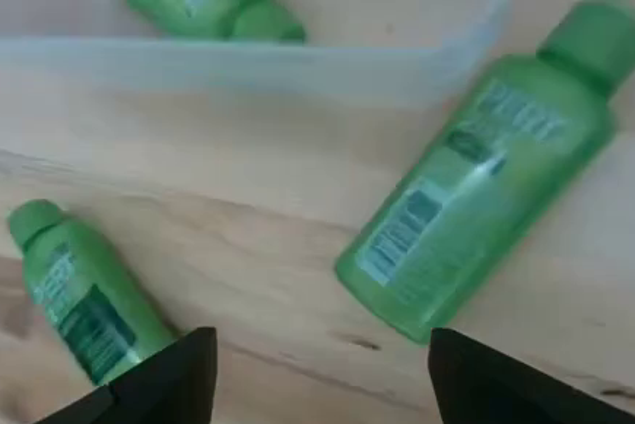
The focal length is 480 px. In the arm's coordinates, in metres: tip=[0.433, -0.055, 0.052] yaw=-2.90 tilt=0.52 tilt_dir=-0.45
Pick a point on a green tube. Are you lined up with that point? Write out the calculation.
Green tube: at (82, 287)
Where the gripper would land: (381, 314)
Gap right in the picture ≈ -0.112 m
Gap up in the picture ≈ 0.007 m
Picture right, in the arm's axes = (cos(yaw), sin(yaw)) = (cos(-2.90), sin(-2.90)) = (-0.971, -0.239)
Picture up, in the arm's axes = (-sin(yaw), cos(yaw)) = (0.239, -0.971)
Move = gap right × picture right + gap up × picture up = -0.112 × (-0.971, -0.239) + 0.007 × (0.239, -0.971) = (0.110, 0.020) m
Target = tip + move = (0.433, -0.055) + (0.110, 0.020) = (0.543, -0.035) m
Distance to move = √(0.110² + 0.020²) = 0.112 m
Lined up (within 0.02 m)? 0.112 ≥ 0.02, so no
